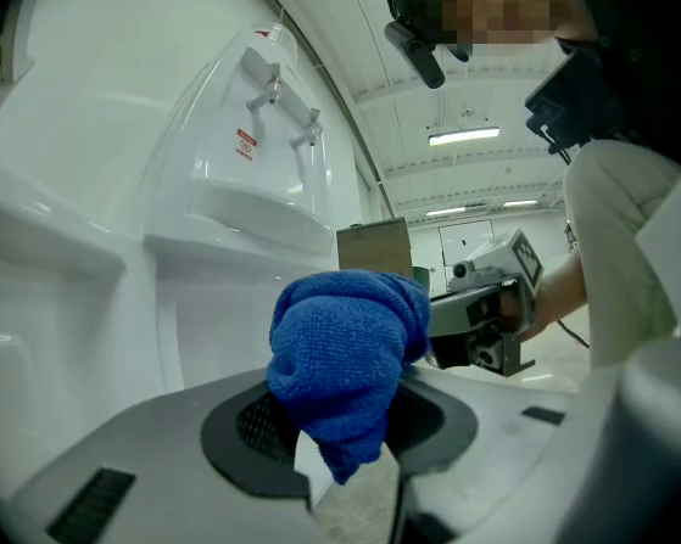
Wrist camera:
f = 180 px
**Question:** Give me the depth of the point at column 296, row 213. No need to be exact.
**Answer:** About 19 cm.

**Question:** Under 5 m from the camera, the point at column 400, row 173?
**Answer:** Yes.

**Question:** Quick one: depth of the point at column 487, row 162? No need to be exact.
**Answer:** About 278 cm.

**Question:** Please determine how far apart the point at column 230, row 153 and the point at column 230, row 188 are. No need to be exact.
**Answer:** It's about 10 cm.

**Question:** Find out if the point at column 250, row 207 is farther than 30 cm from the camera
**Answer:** No.

